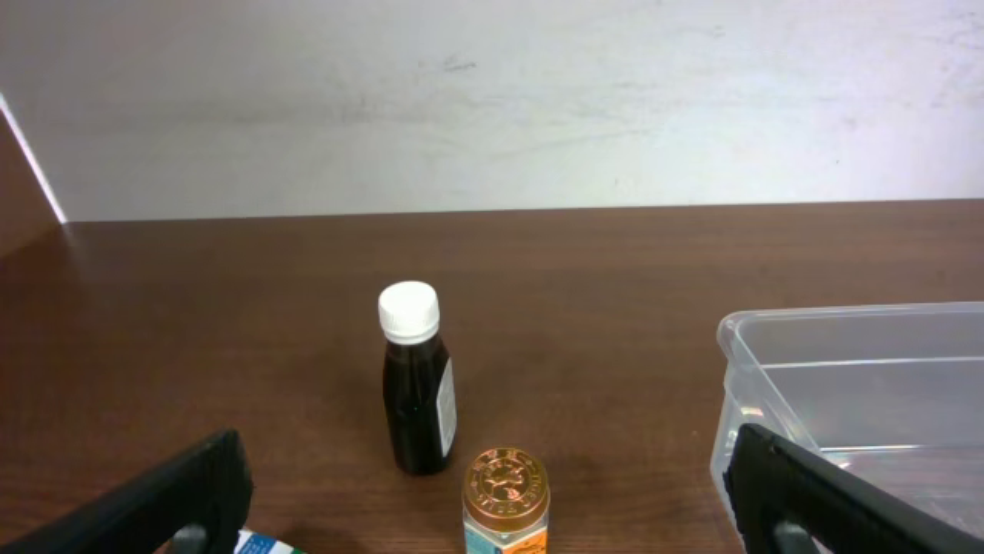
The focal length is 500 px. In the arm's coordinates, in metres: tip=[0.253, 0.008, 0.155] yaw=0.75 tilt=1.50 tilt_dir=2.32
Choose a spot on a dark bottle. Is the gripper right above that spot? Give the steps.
Dark bottle: at (418, 379)
Spot straight below the gripper: below the image
Gap right in the image ≈ -0.039 m
Gap up in the image ≈ 0.132 m
Image right, in the arm's axes = (cos(yaw), sin(yaw)) = (cos(0.75), sin(0.75)) = (0.732, 0.682)
Image up, in the arm's axes = (-sin(yaw), cos(yaw)) = (-0.682, 0.732)
Move = gap right * image right + gap up * image up = -0.039 * (0.732, 0.682) + 0.132 * (-0.682, 0.732) = (-0.119, 0.070) m
New position = tip + move = (0.253, 0.008) + (-0.119, 0.070) = (0.134, 0.078) m
Distance to move = sqrt((-0.119)^2 + 0.070^2) = 0.138 m
Lined up (within 0.02 m)? 0.138 >= 0.02, so no
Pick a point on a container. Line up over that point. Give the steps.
Container: at (508, 485)
Spot straight below the gripper: below the image
Gap right in the image ≈ 0.006 m
Gap up in the image ≈ 0.084 m
Image right, in the arm's axes = (cos(yaw), sin(yaw)) = (cos(0.75), sin(0.75)) = (0.732, 0.682)
Image up, in the arm's axes = (-sin(yaw), cos(yaw)) = (-0.682, 0.732)
Move = gap right * image right + gap up * image up = 0.006 * (0.732, 0.682) + 0.084 * (-0.682, 0.732) = (-0.053, 0.066) m
New position = tip + move = (0.253, 0.008) + (-0.053, 0.066) = (0.200, 0.074) m
Distance to move = sqrt((-0.053)^2 + 0.066^2) = 0.085 m
Lined up before the move (within 0.02 m)? 0.085 >= 0.02, so no
